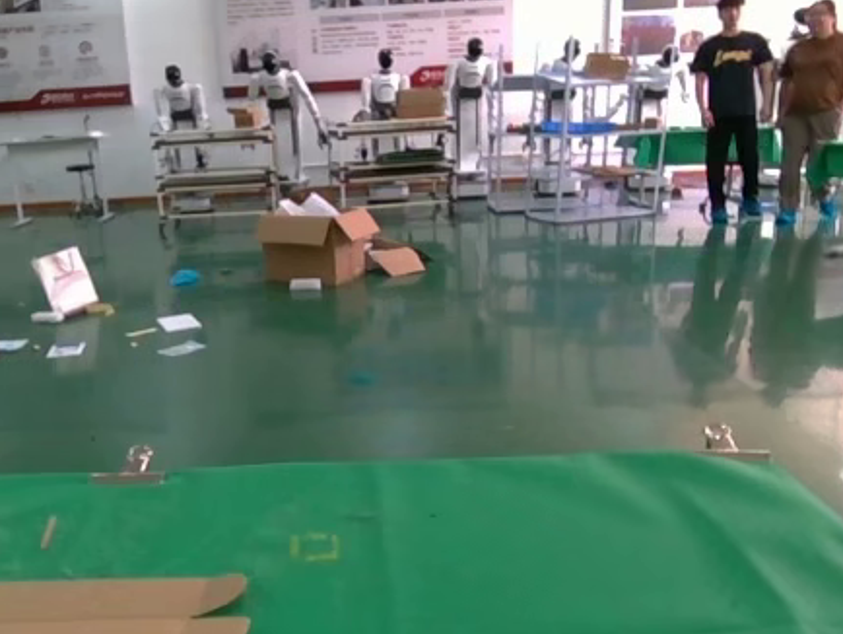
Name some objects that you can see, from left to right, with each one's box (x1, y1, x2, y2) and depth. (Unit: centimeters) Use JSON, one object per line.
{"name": "white desk", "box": [0, 130, 115, 228], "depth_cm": 682.5}
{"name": "metal cart", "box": [152, 126, 278, 233], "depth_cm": 684.4}
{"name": "white humanoid robot", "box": [155, 64, 210, 171], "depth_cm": 682.7}
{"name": "white paper sheet", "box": [157, 313, 202, 333], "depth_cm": 419.1}
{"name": "white humanoid robot", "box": [249, 51, 328, 185], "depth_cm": 681.5}
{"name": "open brown cardboard box", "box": [256, 208, 379, 286], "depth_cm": 430.4}
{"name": "metal cart", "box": [328, 117, 455, 210], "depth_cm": 675.8}
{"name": "white humanoid robot", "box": [359, 49, 410, 156], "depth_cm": 668.2}
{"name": "white humanoid robot", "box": [445, 37, 497, 181], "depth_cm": 674.5}

